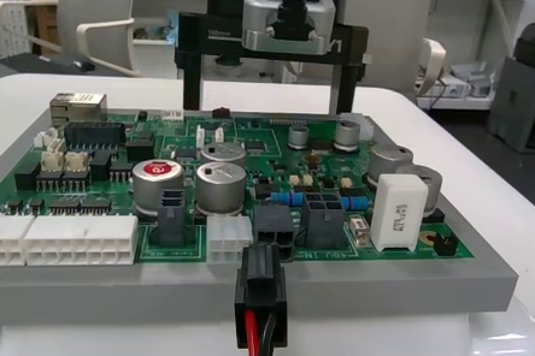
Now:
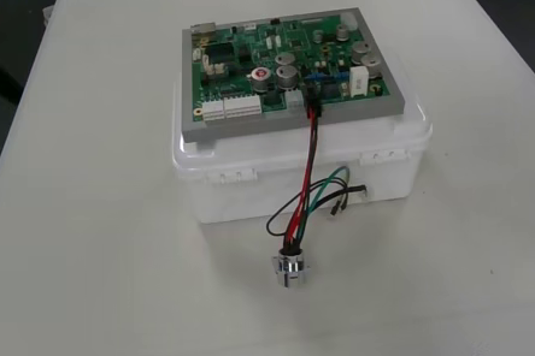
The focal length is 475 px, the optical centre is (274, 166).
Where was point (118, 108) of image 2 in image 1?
out of view
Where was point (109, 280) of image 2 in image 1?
out of view
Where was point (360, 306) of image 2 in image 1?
out of view
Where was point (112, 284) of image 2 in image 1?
out of view
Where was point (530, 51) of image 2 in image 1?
hidden
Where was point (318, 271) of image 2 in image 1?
out of view
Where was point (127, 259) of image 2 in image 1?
out of view
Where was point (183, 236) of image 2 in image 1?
out of view
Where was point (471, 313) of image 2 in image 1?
out of view
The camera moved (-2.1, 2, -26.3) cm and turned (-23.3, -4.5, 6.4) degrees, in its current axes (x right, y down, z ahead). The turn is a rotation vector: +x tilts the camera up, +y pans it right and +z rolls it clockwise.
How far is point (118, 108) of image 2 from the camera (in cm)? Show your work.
Match in image 1: out of view, so can't triangulate
Depth: about 66.8 cm
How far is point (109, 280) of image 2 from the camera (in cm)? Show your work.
Match in image 1: out of view, so can't triangulate
Depth: about 48.2 cm
